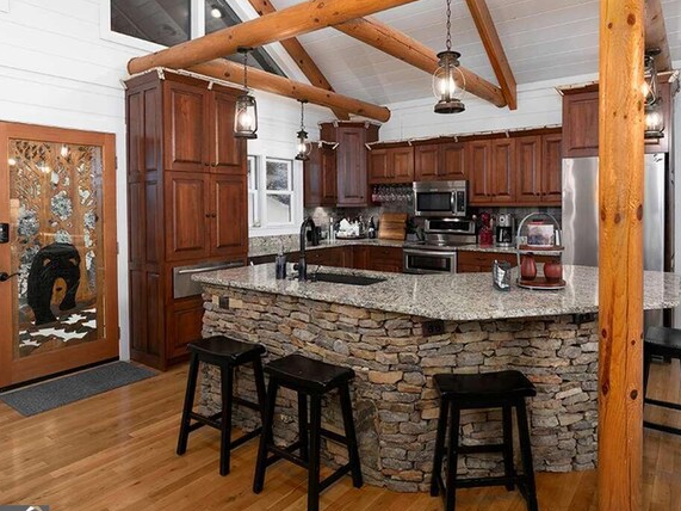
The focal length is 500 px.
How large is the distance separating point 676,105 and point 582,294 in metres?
3.80

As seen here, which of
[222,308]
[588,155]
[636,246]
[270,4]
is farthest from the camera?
[270,4]

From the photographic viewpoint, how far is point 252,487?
106 inches

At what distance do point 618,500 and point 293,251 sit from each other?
4.58 m

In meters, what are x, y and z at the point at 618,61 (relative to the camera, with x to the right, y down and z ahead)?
(1.22, -0.85, 2.18)

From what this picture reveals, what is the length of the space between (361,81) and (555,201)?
301 centimetres

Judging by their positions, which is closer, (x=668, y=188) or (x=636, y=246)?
(x=636, y=246)

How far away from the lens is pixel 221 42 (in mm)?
3934

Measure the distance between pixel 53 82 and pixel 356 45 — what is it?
338cm

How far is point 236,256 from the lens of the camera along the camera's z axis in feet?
17.1

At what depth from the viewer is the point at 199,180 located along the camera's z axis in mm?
4781

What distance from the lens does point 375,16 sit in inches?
219

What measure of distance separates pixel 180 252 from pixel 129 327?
98cm

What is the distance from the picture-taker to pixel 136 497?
261 cm

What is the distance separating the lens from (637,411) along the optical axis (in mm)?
2252

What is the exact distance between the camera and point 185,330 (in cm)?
473

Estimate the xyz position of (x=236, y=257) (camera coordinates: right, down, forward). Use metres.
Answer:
(-1.08, 0.02, 5.22)

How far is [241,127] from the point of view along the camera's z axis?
139 inches

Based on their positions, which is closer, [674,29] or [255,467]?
[255,467]

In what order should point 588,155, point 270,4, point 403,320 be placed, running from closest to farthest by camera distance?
point 403,320
point 588,155
point 270,4

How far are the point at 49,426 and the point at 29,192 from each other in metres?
1.95

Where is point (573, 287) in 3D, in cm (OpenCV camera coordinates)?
(138, 19, 295)
